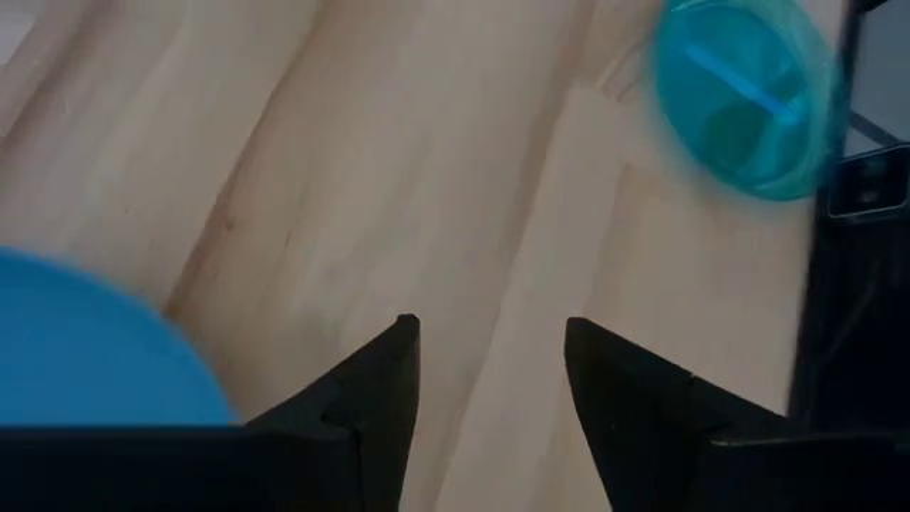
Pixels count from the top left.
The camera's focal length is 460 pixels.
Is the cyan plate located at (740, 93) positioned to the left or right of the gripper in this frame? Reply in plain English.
Going by the photo, right.
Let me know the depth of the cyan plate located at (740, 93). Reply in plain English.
30.1 cm.
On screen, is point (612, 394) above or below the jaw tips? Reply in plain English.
In the 2D image, point (612, 394) is below the jaw tips.
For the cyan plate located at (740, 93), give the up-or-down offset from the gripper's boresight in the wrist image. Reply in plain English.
5.7 cm up.
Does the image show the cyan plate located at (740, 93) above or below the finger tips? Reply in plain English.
In the image, the cyan plate located at (740, 93) is above the finger tips.
